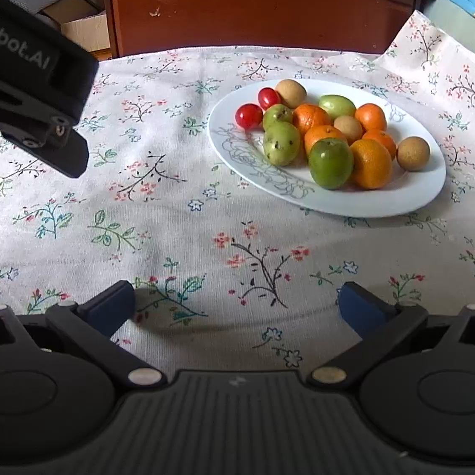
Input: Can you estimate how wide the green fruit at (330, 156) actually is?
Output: 1 inch
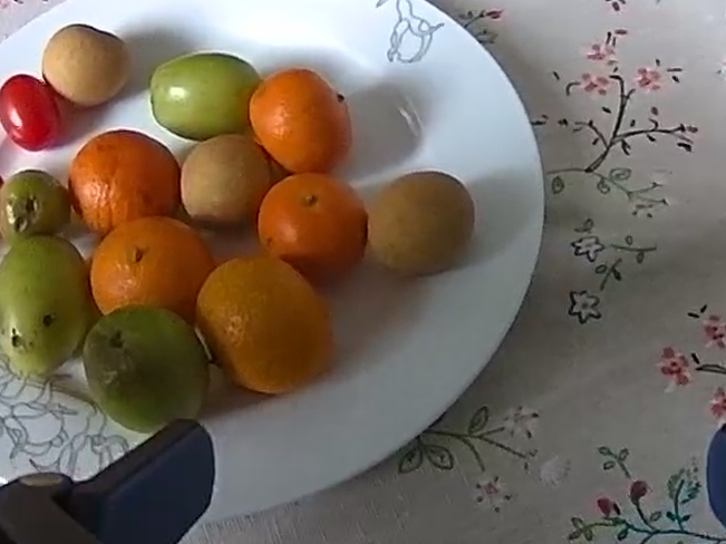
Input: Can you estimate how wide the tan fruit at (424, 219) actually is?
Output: 1 inch
